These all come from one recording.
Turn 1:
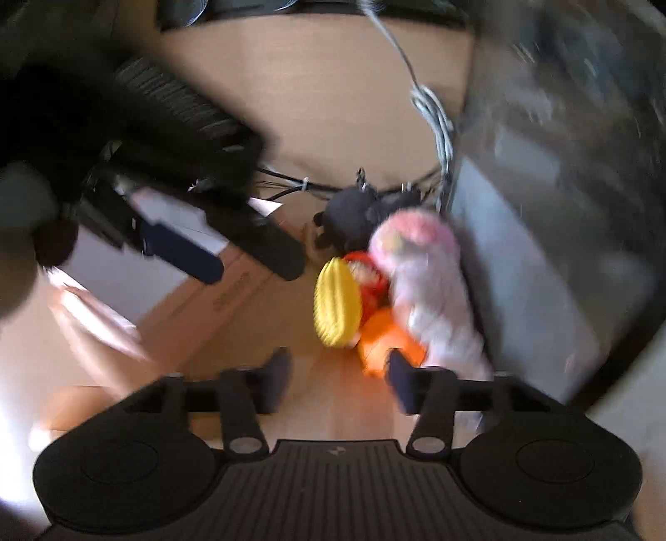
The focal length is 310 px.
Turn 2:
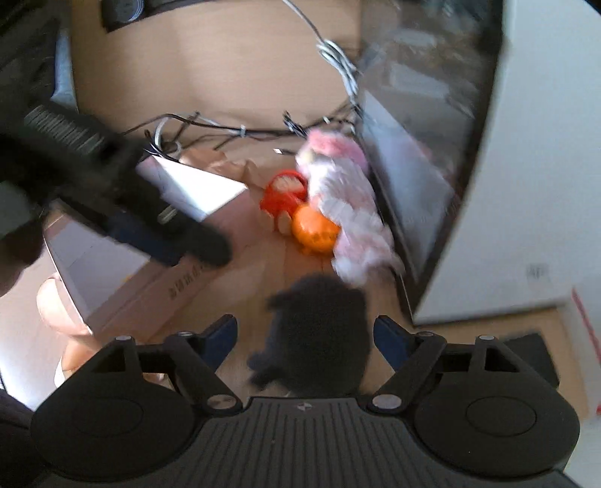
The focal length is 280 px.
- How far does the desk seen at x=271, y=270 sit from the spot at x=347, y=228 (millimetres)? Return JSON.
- {"value_mm": 88}
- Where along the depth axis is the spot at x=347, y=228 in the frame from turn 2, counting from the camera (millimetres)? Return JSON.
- {"value_mm": 237}
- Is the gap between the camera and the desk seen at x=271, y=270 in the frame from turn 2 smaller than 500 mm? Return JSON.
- {"value": true}
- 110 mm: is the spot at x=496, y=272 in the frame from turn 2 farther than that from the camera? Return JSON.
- {"value": true}
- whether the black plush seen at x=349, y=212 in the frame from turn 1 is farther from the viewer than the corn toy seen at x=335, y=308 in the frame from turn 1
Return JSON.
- {"value": true}
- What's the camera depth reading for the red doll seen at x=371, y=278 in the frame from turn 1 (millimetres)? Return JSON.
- {"value_mm": 253}
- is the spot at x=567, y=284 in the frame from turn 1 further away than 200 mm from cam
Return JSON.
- {"value": false}
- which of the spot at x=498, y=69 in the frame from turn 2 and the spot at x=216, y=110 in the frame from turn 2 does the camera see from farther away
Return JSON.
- {"value": "spot at x=216, y=110 in the frame from turn 2"}
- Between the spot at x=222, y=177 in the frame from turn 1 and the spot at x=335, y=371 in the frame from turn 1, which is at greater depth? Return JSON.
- {"value": "spot at x=335, y=371 in the frame from turn 1"}
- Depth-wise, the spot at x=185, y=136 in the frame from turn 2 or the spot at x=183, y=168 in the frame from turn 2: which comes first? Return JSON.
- {"value": "spot at x=183, y=168 in the frame from turn 2"}
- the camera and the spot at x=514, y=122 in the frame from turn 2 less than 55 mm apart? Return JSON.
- {"value": false}
